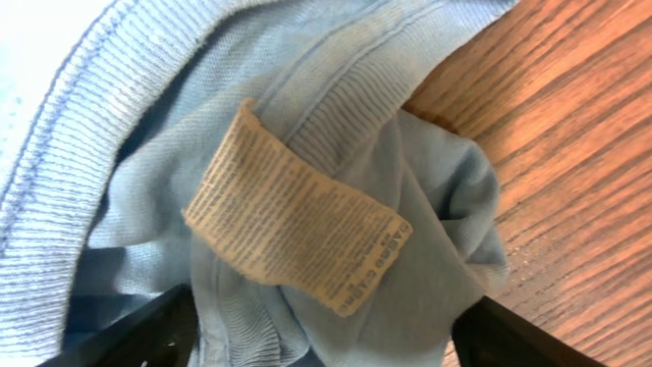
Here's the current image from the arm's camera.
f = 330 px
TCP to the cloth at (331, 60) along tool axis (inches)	0.7
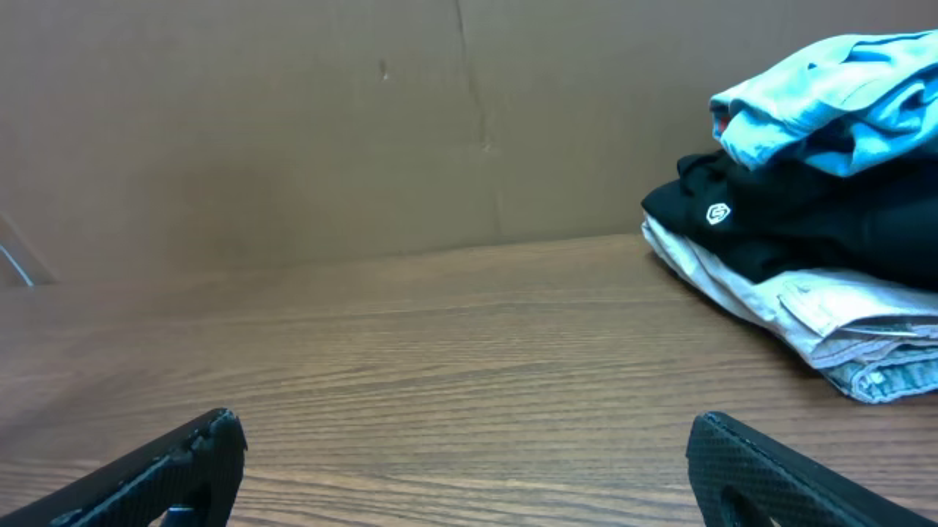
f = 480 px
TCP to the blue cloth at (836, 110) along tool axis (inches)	8.9
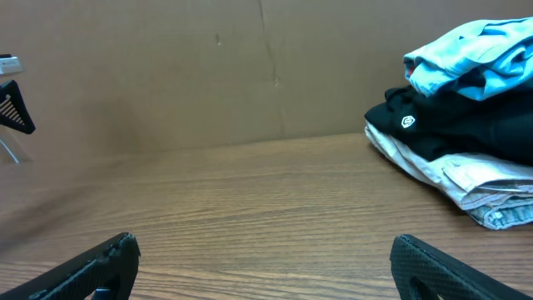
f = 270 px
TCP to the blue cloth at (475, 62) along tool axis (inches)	8.9
